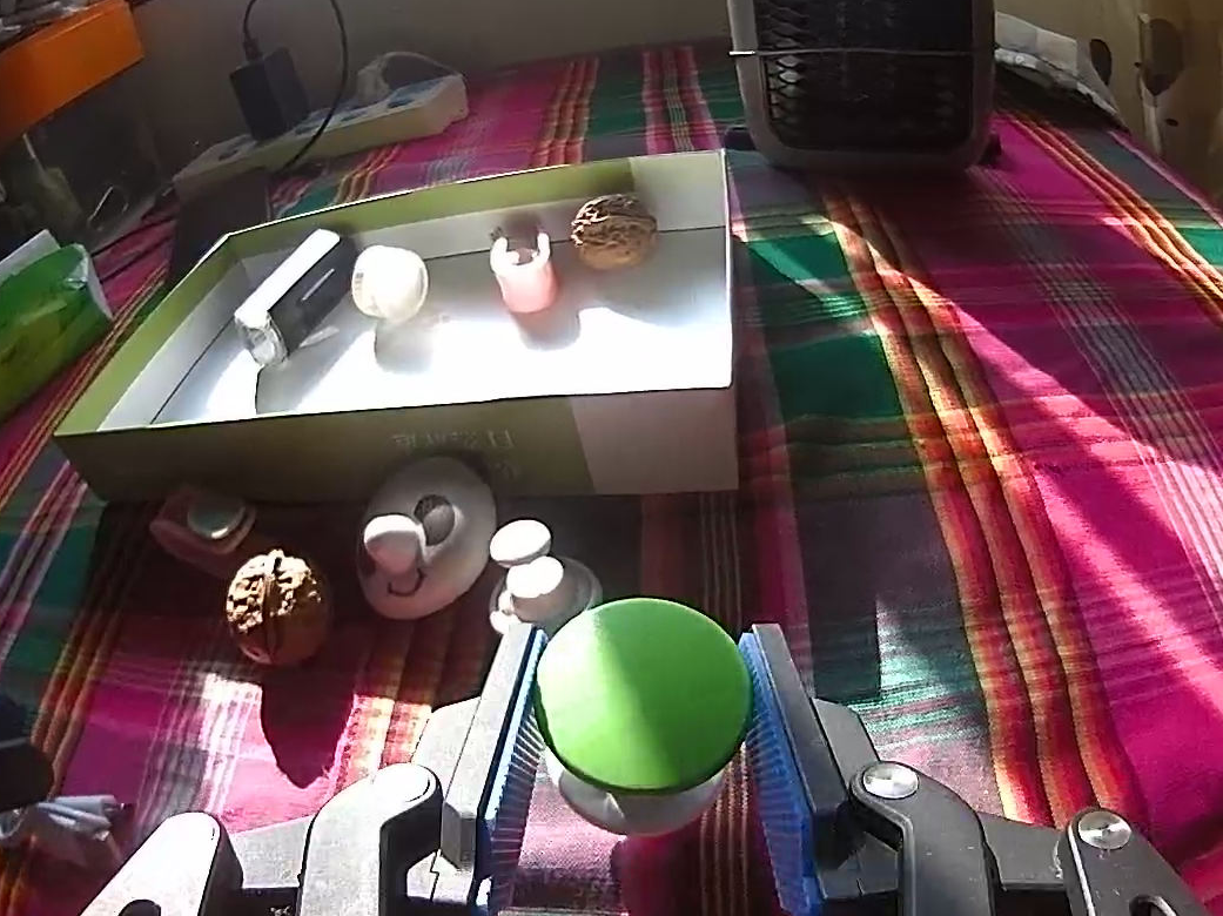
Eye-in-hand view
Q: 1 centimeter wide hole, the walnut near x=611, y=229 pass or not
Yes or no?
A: No.
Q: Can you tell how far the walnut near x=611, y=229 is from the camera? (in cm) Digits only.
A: 25.6
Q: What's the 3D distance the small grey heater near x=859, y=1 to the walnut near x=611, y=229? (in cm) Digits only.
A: 14.9
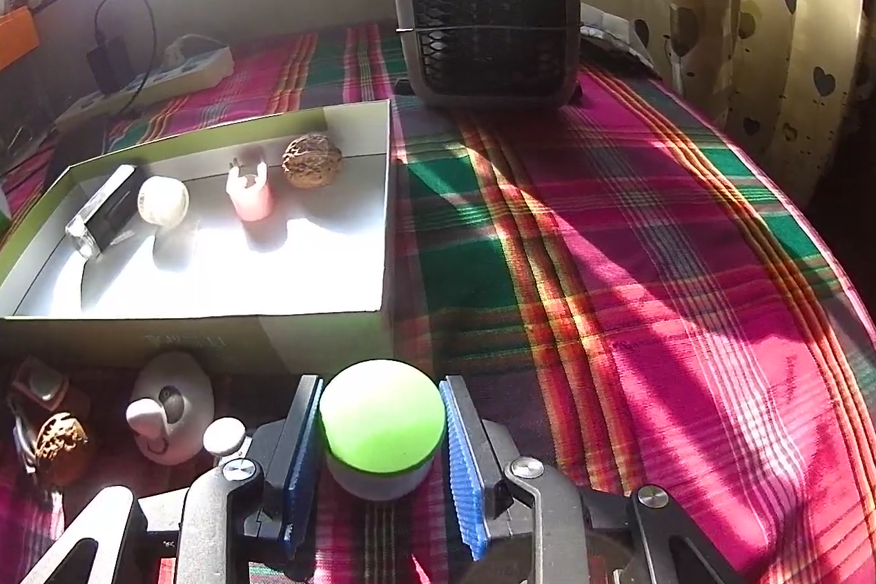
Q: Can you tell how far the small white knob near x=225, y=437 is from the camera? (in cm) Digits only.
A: 10.7
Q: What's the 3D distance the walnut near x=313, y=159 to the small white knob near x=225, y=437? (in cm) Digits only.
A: 14.9
